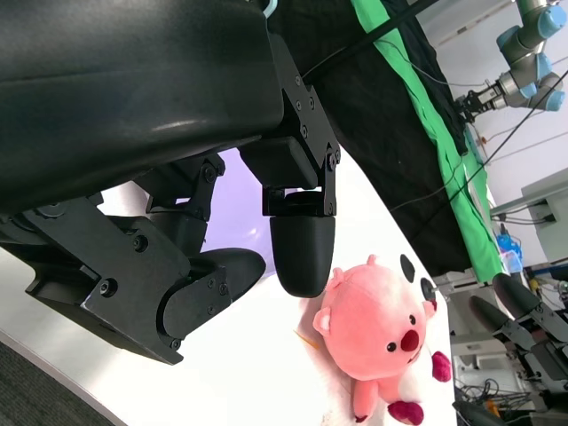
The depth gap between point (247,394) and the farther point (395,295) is 8 centimeters.
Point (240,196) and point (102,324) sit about 27 centimeters from each other.
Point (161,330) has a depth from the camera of 9 centimeters.
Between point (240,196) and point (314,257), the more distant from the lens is point (240,196).
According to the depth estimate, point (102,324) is 8 centimeters from the camera.
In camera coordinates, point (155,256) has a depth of 9 centimeters.
